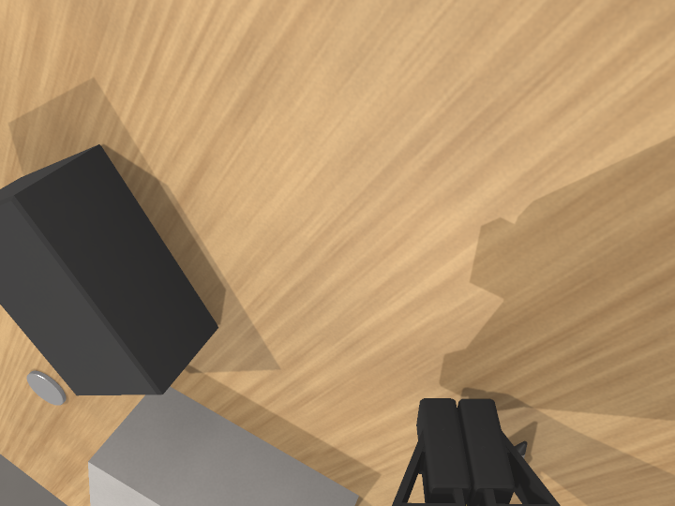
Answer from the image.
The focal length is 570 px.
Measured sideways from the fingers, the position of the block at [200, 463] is 0.072 metres to the left.
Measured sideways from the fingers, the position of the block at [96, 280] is 0.086 metres to the left.
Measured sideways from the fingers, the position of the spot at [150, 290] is 0.077 metres to the left.
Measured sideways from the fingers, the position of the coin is 0.150 metres to the left.
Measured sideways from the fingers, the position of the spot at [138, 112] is 0.075 metres to the left.
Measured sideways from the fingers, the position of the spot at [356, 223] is 0.024 metres to the left.
